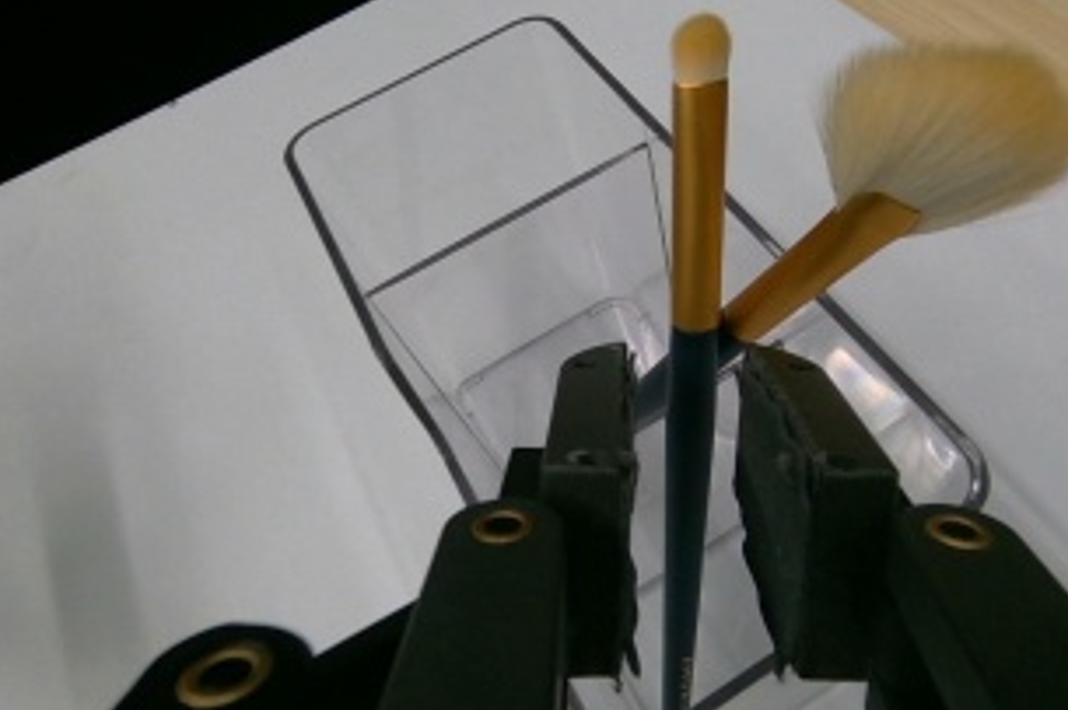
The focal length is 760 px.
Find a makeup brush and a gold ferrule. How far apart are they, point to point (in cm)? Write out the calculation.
Makeup brush: at (698, 285), depth ≈ 8.9 cm
Gold ferrule: at (698, 103), depth ≈ 7.9 cm
Gap in the image plane ≈ 1.8 cm
Depth gap = 8.9 - 7.9 = 1.0 cm
Total distance = sqrt(gap in the image plane^2 + depth gap^2) = sqrt(1.8^2 + 1.0^2) = 2.1 cm
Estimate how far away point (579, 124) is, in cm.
16.6
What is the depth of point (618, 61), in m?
0.303
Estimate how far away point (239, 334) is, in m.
0.260
